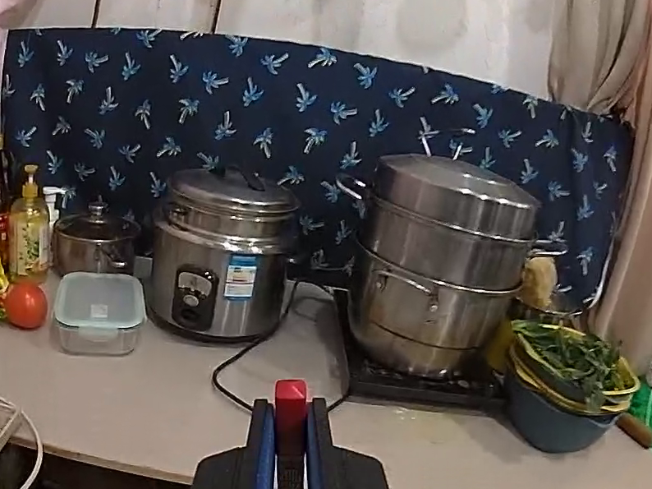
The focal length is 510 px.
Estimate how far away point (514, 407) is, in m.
0.75
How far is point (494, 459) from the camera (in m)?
0.68
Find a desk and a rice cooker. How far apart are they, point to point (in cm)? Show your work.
Desk: pixel (158, 406), depth ≈ 66.4 cm
Rice cooker: pixel (225, 266), depth ≈ 78.3 cm
Offset in the image plane ≈ 21.1 cm
Depth offset = 78.3 - 66.4 = 11.9 cm
Distance = √(offset in the image plane² + depth offset²) = √(21.1² + 11.9²) = 24.2 cm
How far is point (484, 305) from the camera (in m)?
0.73
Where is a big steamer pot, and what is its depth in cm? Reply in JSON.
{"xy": [441, 262], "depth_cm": 70.3}
